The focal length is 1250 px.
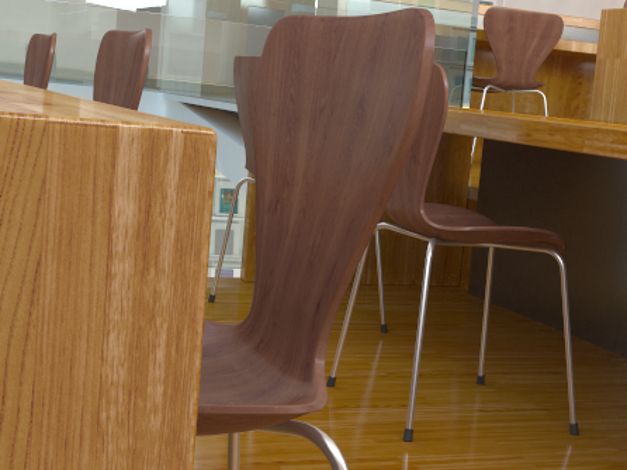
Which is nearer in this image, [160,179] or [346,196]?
[160,179]

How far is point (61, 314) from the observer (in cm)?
48

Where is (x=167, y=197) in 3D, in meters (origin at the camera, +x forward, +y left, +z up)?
(0.48, 0.05, 0.01)

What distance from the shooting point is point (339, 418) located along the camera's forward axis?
241 centimetres

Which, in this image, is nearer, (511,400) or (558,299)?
(511,400)

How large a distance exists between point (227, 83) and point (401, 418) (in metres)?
1.76

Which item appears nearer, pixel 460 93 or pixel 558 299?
pixel 558 299

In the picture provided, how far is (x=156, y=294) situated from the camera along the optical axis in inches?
19.1

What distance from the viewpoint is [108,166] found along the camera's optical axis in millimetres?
473

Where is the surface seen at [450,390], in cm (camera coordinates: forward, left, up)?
(271, -30, -34)

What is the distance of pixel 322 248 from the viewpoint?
1.03m

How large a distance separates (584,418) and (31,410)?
2191 mm

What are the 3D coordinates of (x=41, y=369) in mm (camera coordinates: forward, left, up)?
(476, 100, -50)

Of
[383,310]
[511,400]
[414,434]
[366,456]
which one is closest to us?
[366,456]

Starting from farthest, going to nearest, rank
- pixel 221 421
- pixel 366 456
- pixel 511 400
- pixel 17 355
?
pixel 511 400 → pixel 366 456 → pixel 221 421 → pixel 17 355

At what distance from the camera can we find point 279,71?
120 cm

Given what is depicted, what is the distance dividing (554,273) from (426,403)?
1.13 metres

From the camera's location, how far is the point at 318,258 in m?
1.03

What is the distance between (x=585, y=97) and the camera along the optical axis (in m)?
6.23

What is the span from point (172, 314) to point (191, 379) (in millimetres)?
27

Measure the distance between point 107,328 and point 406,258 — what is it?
3.69 m

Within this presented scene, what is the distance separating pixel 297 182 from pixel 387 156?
21cm

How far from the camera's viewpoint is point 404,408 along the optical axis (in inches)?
99.2
